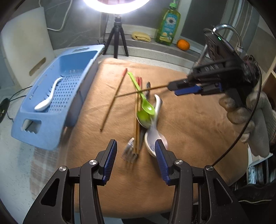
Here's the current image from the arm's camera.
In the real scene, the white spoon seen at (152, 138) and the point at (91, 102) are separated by 15 centimetres, point to point.
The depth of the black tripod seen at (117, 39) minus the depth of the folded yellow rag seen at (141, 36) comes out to -5 centimetres.
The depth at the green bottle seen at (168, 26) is 35 centimetres.
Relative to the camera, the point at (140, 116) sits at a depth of 21 centimetres.
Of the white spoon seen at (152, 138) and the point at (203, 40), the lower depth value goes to the white spoon seen at (152, 138).
